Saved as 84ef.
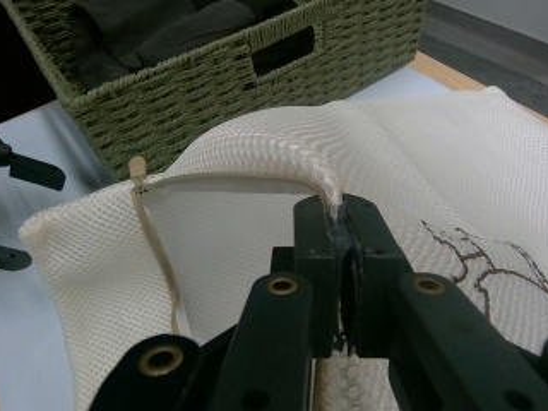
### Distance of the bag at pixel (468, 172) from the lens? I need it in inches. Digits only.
12.1

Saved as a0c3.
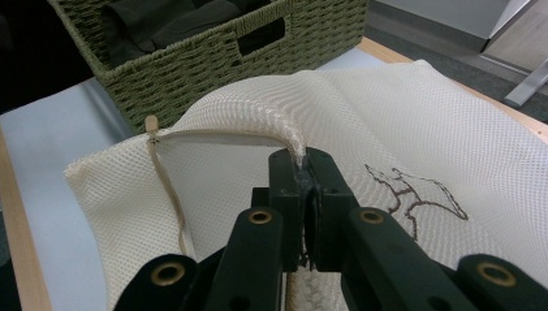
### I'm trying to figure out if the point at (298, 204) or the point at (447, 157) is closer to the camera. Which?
point at (298, 204)

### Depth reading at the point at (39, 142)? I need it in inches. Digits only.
14.9

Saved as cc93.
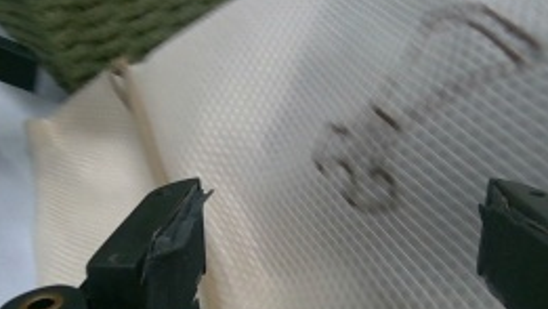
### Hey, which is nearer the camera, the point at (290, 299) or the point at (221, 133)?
point at (290, 299)

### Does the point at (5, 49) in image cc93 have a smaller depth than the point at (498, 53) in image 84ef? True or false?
true

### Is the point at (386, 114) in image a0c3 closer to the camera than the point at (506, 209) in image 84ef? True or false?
false

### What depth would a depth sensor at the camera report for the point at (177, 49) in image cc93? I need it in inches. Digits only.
12.4

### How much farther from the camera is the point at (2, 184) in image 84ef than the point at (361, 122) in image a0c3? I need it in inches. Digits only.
3.0

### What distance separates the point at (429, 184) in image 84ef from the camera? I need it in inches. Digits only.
11.9

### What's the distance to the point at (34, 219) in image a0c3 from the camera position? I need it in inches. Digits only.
12.2

